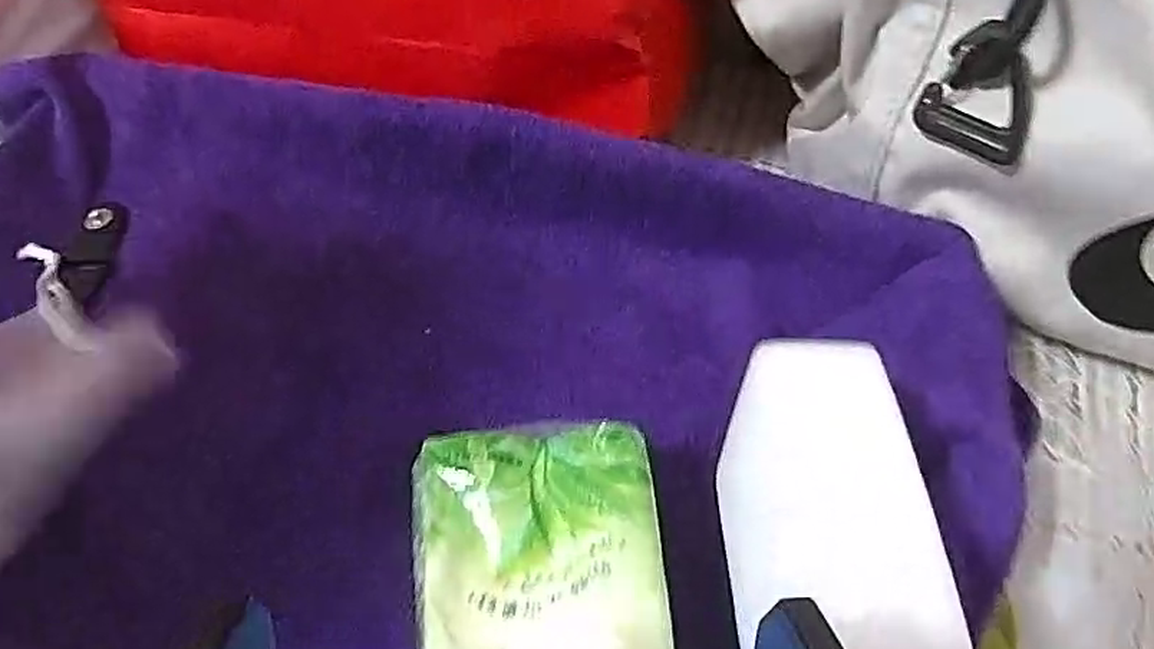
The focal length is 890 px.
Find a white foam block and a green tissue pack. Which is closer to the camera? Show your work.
White foam block: at (827, 510), depth: about 15.4 cm
Green tissue pack: at (540, 549), depth: about 19.4 cm
Comparison: 15.4 < 19.4
Closer to the camera: white foam block
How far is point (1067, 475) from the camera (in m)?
0.226
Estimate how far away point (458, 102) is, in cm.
26.9
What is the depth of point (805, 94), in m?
0.272
